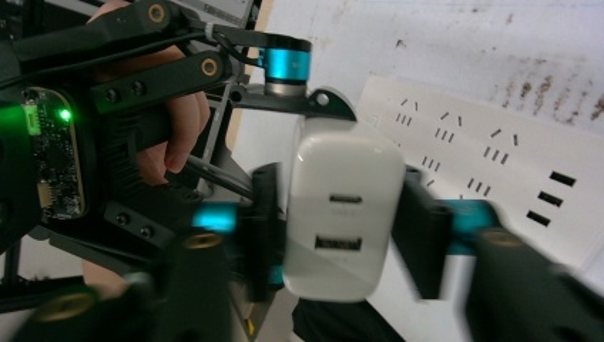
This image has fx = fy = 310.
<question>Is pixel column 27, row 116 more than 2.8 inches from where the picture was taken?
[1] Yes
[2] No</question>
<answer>[1]</answer>
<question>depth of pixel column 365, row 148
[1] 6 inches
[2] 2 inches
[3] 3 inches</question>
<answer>[3]</answer>
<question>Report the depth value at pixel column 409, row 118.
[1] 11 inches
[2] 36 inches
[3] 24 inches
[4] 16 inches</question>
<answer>[1]</answer>
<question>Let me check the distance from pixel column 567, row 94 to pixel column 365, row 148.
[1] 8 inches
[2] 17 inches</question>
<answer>[1]</answer>
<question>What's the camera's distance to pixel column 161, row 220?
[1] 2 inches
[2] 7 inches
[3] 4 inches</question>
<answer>[3]</answer>
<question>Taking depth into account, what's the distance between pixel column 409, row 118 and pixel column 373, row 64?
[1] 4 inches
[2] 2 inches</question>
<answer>[1]</answer>
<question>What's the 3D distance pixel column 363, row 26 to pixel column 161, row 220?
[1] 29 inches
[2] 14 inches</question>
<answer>[2]</answer>
